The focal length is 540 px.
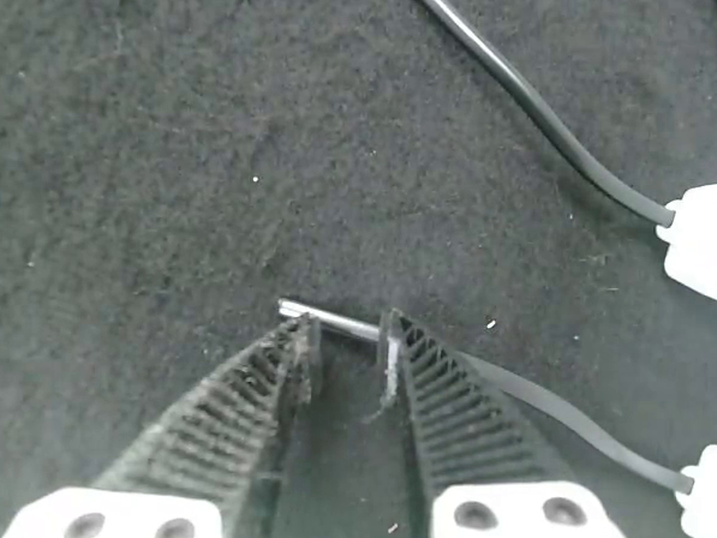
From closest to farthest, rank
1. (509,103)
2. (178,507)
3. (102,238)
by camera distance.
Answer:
(178,507) < (102,238) < (509,103)

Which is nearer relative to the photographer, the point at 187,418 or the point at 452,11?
the point at 187,418

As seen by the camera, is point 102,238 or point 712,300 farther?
point 712,300

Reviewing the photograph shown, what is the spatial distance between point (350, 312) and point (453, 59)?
7.2 cm

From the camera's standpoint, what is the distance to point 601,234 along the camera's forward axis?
0.15m

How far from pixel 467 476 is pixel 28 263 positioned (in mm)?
102

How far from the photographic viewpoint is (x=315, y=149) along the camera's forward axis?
0.14m

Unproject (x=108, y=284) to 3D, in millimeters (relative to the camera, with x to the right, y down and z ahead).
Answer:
(-56, 3, 124)

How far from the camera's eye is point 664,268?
0.528 feet

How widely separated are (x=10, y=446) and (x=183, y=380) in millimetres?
38

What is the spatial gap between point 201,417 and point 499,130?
10.4 centimetres

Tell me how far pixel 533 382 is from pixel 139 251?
0.355 feet

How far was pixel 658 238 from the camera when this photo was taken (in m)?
0.16

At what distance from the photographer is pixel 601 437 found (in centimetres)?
15.6

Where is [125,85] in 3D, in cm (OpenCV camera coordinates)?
(-5.3, -4.2, 12.5)

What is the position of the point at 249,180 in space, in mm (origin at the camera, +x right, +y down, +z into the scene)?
(-26, -21, 131)

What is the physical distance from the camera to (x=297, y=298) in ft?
0.44

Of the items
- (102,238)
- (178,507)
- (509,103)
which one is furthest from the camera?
(509,103)

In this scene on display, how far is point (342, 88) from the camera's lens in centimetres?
13.6

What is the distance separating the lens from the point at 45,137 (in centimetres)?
12.1

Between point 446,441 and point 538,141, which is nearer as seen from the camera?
point 446,441

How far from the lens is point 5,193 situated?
0.12 metres

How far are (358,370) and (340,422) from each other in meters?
0.01
